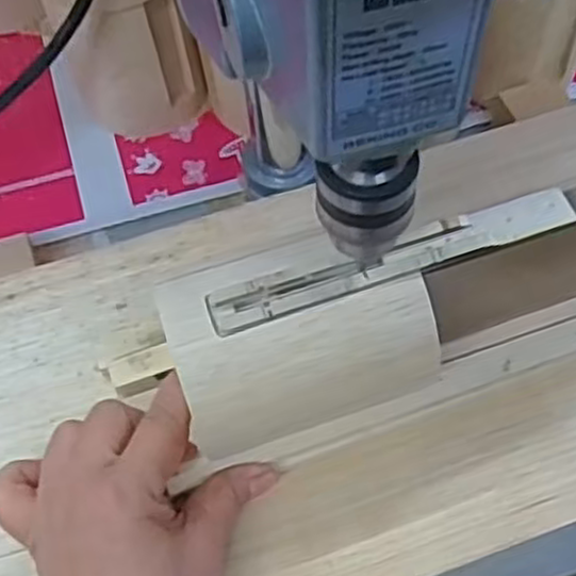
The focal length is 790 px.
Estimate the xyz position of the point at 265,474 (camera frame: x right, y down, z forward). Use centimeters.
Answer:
(-1.0, 8.1, 34.1)

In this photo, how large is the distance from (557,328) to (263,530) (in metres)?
0.163

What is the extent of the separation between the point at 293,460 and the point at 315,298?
0.089 m

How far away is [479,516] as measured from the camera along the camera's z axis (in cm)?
34.1

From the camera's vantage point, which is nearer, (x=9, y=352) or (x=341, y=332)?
(x=341, y=332)

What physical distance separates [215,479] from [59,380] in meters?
0.102

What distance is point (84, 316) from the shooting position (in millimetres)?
401

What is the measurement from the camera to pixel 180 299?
0.301 meters

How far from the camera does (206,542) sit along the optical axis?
0.308m

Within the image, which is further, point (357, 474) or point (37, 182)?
point (37, 182)

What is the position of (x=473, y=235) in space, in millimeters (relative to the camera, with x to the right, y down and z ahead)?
(73, -20, 308)

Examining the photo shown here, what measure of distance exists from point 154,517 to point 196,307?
7.9 centimetres

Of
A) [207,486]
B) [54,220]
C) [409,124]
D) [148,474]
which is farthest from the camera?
[54,220]

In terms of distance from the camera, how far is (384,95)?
19.7 cm

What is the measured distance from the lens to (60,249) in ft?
1.512

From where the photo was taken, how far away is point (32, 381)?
38.5 cm

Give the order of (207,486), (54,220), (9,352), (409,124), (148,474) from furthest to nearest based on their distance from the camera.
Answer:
1. (54,220)
2. (9,352)
3. (207,486)
4. (148,474)
5. (409,124)

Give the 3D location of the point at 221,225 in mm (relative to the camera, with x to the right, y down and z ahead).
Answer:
(-34, -33, 422)

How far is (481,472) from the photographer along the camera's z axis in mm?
346

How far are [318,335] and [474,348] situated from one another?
10.4cm

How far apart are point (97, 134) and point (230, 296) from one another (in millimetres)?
238

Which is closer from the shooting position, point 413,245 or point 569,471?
point 413,245

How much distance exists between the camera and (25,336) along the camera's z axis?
39.7 cm
